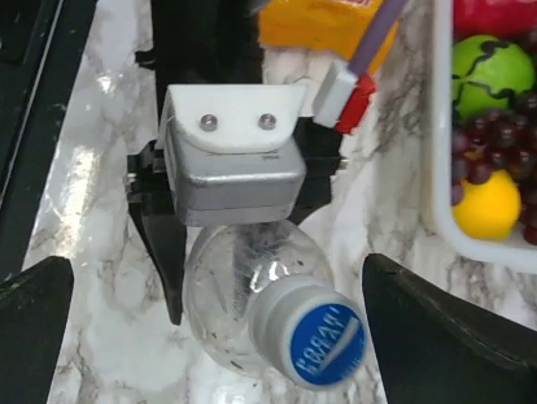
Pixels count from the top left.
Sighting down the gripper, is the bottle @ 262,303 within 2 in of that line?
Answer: Yes.
